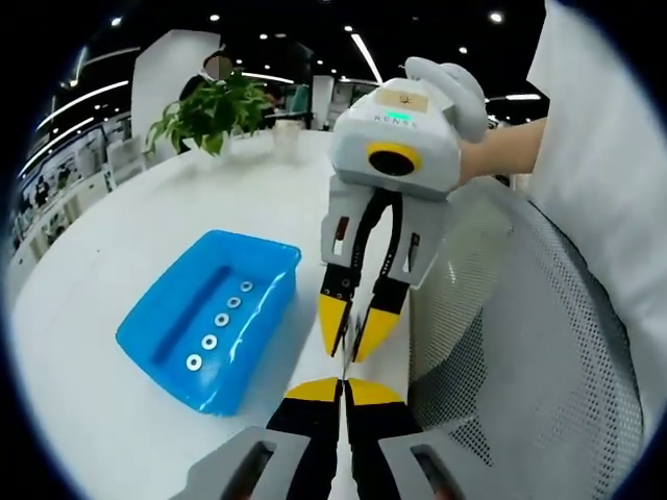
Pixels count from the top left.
What's the z-distance of point (x=423, y=233) from the camera? Measure in inches. Roughly is fine. Just the number.
5
Quick sanity check: point (x=355, y=285) more than 10in out from the camera?
No.
I'd like the distance from the camera to point (x=255, y=98). Measure in inches. Roughly is fine. Just the number.
18
